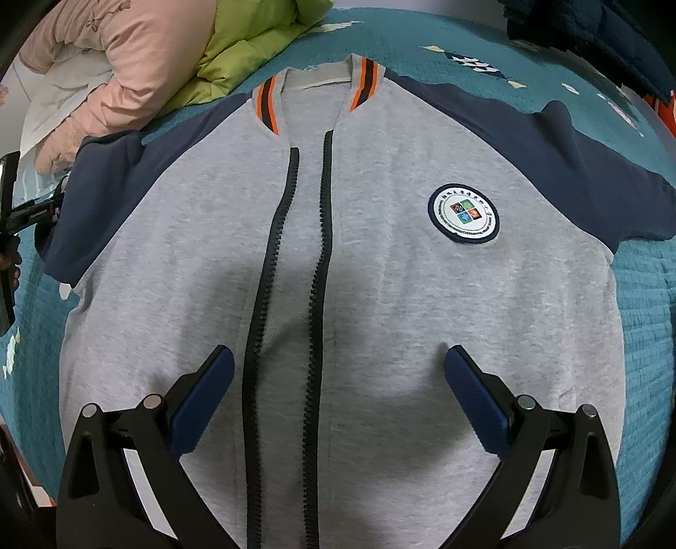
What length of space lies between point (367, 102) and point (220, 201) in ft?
0.514

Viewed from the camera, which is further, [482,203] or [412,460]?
[482,203]

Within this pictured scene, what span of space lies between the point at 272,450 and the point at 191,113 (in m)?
0.355

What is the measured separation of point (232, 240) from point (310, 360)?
0.089 metres

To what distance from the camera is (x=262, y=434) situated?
0.110 m

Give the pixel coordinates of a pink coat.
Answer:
(126, 55)

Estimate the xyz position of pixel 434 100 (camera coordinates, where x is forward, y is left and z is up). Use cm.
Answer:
(19.9, -9.4, 17.1)

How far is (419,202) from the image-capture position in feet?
0.510

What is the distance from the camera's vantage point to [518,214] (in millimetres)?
147

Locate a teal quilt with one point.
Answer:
(641, 295)

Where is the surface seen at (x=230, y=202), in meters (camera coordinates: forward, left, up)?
(0.169, 0.076, 0.052)

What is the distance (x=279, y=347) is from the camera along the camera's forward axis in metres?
0.127

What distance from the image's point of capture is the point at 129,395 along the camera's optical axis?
0.376 ft

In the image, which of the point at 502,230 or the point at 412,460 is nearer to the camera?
the point at 412,460

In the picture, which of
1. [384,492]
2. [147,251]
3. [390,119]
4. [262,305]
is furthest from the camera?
[390,119]

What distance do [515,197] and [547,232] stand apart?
0.116 ft

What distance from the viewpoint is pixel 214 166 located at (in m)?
0.189

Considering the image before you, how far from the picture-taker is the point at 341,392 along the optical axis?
0.380 feet

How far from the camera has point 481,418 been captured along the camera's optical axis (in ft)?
0.232
